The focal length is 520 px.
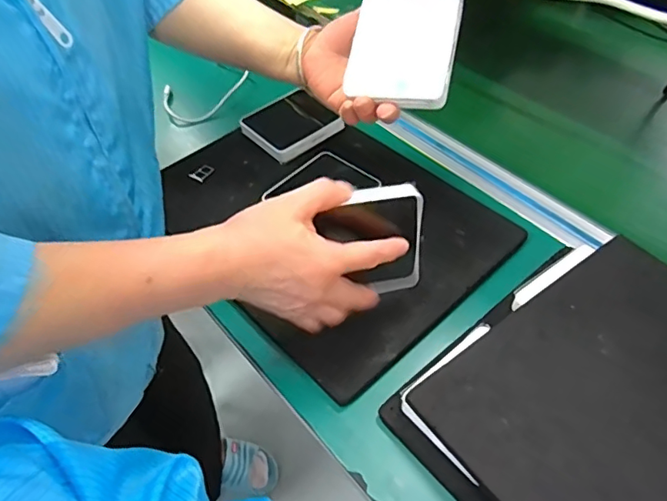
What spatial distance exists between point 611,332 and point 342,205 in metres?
0.228

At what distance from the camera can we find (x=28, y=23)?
0.315 metres

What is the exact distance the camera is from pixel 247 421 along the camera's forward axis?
1.185 metres

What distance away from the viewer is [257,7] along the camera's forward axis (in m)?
0.493

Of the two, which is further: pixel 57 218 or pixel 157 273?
pixel 57 218

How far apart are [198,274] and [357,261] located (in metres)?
0.107

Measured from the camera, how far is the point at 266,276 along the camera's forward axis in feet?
1.122

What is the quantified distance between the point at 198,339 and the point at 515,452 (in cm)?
106.7

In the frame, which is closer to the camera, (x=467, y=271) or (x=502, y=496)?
(x=502, y=496)

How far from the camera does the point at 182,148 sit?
66.4 centimetres

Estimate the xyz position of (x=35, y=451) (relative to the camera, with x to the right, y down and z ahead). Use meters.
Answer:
(-0.169, 0.114, 0.301)

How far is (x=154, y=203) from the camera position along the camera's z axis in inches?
19.32

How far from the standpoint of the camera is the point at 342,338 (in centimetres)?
44.3

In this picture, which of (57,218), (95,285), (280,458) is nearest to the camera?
(95,285)

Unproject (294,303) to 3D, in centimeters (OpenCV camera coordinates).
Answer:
(-2.7, 3.7, 36.2)

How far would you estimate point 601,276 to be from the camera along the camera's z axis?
423 millimetres

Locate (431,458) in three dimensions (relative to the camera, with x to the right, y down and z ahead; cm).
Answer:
(7.0, 14.8, 36.5)

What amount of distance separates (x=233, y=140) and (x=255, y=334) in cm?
28.8

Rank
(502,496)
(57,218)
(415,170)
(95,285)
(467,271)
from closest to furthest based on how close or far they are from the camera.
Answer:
(95,285), (502,496), (57,218), (467,271), (415,170)

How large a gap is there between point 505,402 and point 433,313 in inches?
4.26

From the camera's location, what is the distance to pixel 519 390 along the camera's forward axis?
1.198 ft

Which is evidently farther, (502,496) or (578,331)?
(578,331)
